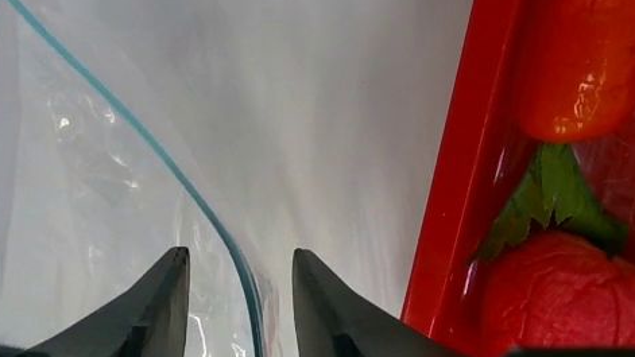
Relative to the hand, does the red rectangular plastic tray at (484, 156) fall on the left or right?
Answer: right
does the gripper need to shift left to line up with the carrot at (583, 42)
Answer: No.
How much left-right adjustment before the fingers are lined up with the red fruit at (556, 294)? Report lengths in cm.
Answer: 11.2 right
